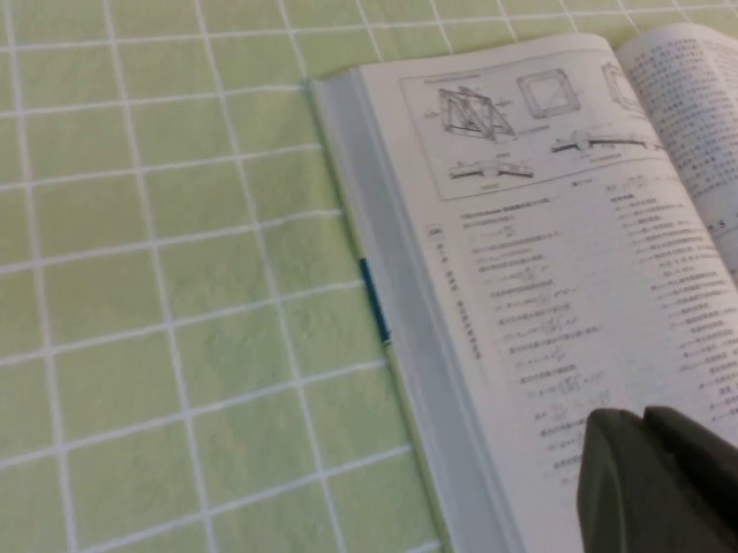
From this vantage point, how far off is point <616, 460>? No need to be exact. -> Depth: 0.09 m.
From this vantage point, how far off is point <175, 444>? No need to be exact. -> Depth: 0.30 m.
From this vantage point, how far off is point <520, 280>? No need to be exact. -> Depth: 0.36 m.
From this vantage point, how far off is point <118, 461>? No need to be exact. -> Depth: 0.29 m.
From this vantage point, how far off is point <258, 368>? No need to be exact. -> Depth: 0.32 m.
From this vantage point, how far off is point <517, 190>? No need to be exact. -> Depth: 0.39 m.
